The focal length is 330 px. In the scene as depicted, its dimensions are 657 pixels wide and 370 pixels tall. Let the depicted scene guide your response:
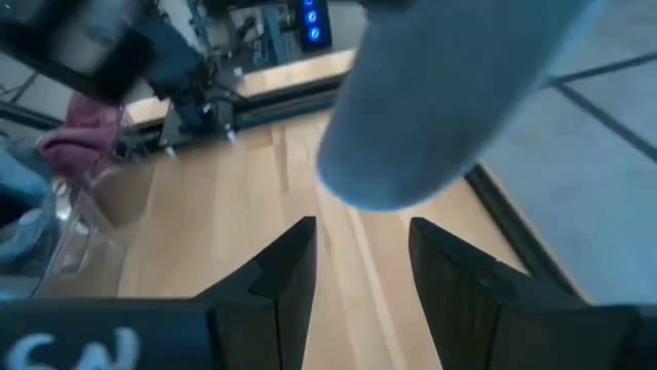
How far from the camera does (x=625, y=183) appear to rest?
4.644 feet

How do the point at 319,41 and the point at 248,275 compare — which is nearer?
the point at 248,275

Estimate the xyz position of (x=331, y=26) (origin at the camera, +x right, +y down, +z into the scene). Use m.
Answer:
(0.024, -1.269, 2.677)

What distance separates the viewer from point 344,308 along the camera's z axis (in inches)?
13.50

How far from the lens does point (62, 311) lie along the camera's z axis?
3.5 cm

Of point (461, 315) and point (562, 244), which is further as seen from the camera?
point (562, 244)

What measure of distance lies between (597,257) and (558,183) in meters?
0.369

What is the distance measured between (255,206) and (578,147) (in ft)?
5.693

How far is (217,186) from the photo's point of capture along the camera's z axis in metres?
0.493

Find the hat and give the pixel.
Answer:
[451, 103]

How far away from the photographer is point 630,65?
195.9 cm

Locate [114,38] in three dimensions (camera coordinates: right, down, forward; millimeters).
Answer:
(-89, -60, 137)

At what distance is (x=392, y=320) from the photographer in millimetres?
328

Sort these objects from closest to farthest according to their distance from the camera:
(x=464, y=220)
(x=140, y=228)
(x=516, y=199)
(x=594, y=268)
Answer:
1. (x=464, y=220)
2. (x=140, y=228)
3. (x=594, y=268)
4. (x=516, y=199)

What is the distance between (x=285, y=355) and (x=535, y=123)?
2022 mm

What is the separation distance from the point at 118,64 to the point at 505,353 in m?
0.166

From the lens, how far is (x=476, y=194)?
0.414 m

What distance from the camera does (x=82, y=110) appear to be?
0.436m
